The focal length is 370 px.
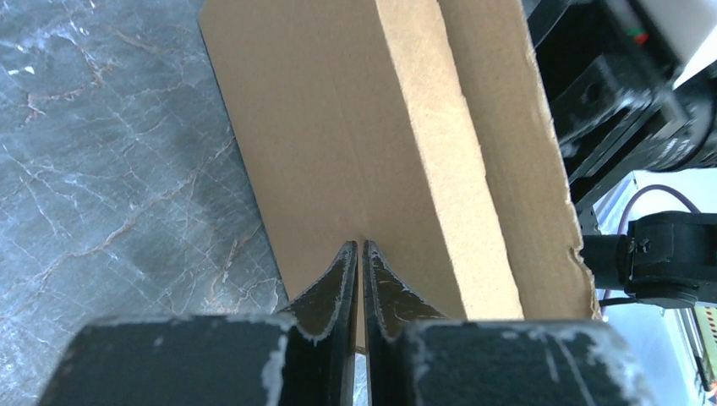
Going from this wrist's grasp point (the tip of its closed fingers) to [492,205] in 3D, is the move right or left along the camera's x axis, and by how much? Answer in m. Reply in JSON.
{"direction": "right", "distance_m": 0.050}

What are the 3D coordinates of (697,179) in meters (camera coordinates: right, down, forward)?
(0.530, -0.039, 0.577)

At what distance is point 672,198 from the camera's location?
576 mm

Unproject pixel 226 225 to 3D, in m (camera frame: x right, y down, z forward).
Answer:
(-0.081, 0.012, 0.213)

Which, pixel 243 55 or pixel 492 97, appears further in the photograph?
pixel 243 55

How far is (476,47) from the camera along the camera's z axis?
0.130 m

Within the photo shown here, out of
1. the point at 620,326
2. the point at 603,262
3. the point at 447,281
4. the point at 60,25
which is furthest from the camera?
the point at 620,326

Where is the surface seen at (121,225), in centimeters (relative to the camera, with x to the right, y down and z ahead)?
(-12.2, 1.1, 18.2)

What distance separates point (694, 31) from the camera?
13.0cm

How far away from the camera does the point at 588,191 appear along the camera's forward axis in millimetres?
179

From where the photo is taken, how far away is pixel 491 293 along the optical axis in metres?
0.133

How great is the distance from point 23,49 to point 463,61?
197 millimetres

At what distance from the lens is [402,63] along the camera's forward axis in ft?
0.381

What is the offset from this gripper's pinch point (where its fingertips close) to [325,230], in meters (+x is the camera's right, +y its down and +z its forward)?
(-0.016, -0.006, 0.021)

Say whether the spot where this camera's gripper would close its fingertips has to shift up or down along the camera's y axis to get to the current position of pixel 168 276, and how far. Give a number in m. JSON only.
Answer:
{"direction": "down", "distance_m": 0.020}

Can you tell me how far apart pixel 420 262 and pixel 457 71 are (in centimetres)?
7.0

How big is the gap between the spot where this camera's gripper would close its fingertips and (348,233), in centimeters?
1.0

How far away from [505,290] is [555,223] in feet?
0.101

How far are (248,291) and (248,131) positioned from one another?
0.093 m

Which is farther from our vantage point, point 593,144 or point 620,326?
point 620,326

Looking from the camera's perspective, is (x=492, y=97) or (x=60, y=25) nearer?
(x=492, y=97)

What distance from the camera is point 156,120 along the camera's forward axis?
0.646ft

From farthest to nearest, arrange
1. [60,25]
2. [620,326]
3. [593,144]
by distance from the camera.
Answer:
[620,326], [60,25], [593,144]

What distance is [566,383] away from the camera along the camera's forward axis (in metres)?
0.030

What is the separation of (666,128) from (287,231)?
17.3 cm

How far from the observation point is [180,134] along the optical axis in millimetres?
203
